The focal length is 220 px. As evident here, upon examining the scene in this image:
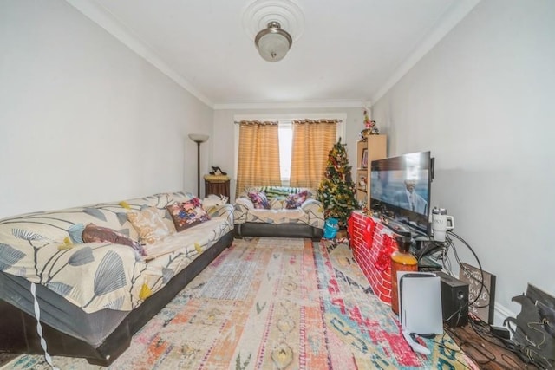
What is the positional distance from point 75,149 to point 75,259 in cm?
121

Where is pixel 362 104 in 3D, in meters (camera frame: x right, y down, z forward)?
(1.67, -1.57, 4.36)

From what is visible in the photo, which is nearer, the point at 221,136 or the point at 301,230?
the point at 301,230

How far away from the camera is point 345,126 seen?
445 cm

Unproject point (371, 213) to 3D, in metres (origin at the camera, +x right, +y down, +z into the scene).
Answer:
(1.19, 0.36, 2.82)

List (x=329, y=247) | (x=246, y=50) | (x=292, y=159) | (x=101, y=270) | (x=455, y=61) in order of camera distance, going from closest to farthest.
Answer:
(x=101, y=270)
(x=455, y=61)
(x=246, y=50)
(x=329, y=247)
(x=292, y=159)

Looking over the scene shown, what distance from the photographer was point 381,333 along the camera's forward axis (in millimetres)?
1477

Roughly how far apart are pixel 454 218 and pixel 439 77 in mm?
1349

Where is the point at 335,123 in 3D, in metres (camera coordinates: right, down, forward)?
(1.15, -1.23, 4.46)

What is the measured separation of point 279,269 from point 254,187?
218 cm

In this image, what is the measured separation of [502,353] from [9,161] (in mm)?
3192

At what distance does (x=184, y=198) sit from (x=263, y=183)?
1.88 metres

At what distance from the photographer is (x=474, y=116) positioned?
5.57 ft

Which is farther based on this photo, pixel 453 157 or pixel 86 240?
pixel 453 157

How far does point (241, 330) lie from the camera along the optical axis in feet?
4.88

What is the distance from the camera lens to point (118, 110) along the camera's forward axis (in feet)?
7.53

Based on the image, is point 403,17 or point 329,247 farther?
point 329,247

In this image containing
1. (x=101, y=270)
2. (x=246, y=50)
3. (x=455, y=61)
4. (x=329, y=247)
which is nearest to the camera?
(x=101, y=270)

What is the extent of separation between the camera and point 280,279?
222 cm

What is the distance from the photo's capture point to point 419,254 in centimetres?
175

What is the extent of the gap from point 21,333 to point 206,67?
10.0 ft

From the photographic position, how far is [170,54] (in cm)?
273

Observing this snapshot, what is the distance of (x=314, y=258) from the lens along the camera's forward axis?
9.14 ft
